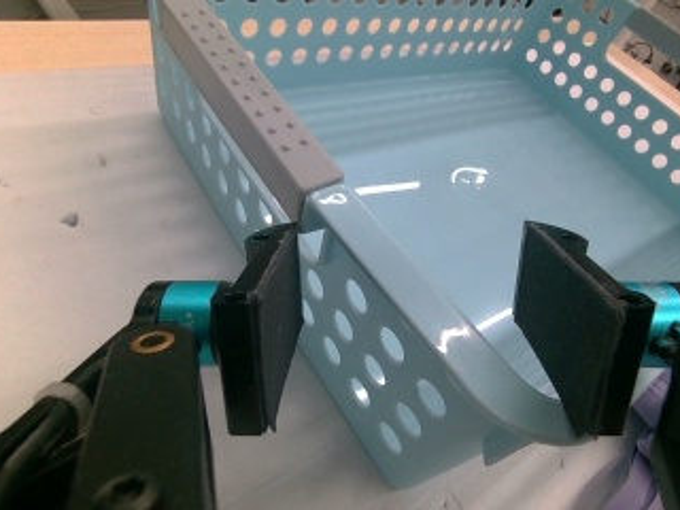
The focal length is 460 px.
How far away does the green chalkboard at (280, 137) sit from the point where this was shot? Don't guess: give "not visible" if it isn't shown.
not visible
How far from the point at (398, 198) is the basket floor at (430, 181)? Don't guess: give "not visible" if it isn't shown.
1.0 in
